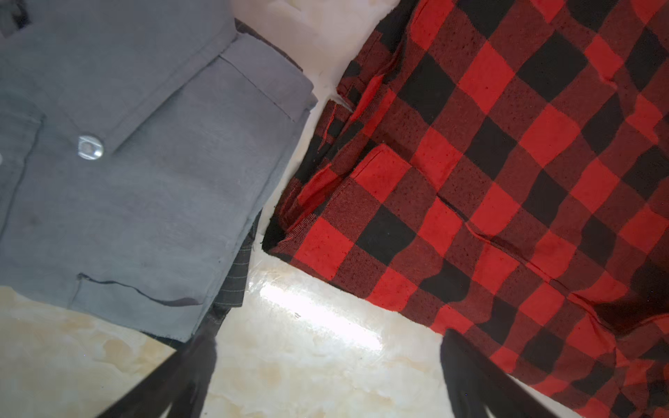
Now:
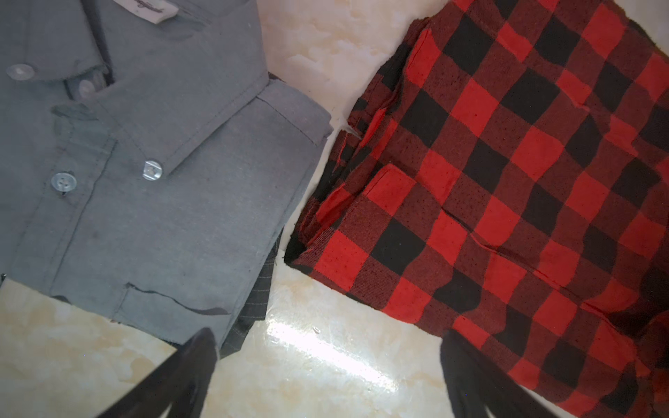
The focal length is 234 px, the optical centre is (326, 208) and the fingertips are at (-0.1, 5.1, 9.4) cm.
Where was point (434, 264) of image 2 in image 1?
[423, 255]
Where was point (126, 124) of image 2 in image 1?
[47, 87]
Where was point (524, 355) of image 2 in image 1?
[505, 342]
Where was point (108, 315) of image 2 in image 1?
[62, 305]
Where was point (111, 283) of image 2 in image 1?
[60, 273]
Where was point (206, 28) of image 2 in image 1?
out of view
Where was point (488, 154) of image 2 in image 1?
[495, 135]
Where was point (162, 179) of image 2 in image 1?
[106, 158]
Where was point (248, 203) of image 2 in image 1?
[214, 188]
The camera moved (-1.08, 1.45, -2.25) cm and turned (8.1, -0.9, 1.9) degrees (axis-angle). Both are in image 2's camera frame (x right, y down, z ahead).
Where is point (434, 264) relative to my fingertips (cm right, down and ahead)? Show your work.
In image 1: (423, 255)
Lens distortion: small
Corrected for the turn = (423, 255) rotated by (-8.1, 0.9, -1.9) degrees = (433, 288)
Shift in y = 288 - 264 = 24 px
Pixels from centre = 288 - 208 = 80 px
Depth = (focal length * move down - pixels from centre * move ahead) / shift = (234 * 1.45 - 80 * (-2.25)) / 24 = (339.3 - (-180)) / 24 = 519.3 / 24 = 21.6 cm
Right of the camera ≈ 10.0 cm
Down from the camera ≈ 4.8 cm
From the fingertips = (right, down, depth) - fingertips = (10.0, 4.8, 21.6) - (-0.1, 5.1, 9.4) = (10.1, -0.3, 12.2) cm
Between the fingers? no
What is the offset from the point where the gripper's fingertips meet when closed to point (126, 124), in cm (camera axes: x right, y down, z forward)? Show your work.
In image 1: (47, 87)
Lens distortion: small
Corrected for the turn = (47, 87) rotated by (-8.1, 0.9, -1.9) degrees = (68, 136)
Shift in x = 68 - 126 = -58 px
Pixels from centre = 68 - 326 = -258 px
Depth = (focal length * move right - pixels from centre * move ahead) / shift = (234 * (-1.08) - (-258) * (-2.25)) / (-58) = (-252.72 - 580.5) / (-58) = -833.22 / (-58) = 14.4 cm
Right of the camera ≈ -12.3 cm
Down from the camera ≈ -4.9 cm
From the fingertips = (right, down, depth) - fingertips = (-12.3, -4.9, 14.4) - (-0.1, 5.1, 9.4) = (-12.2, -10.0, 5.0) cm
Between the fingers? no
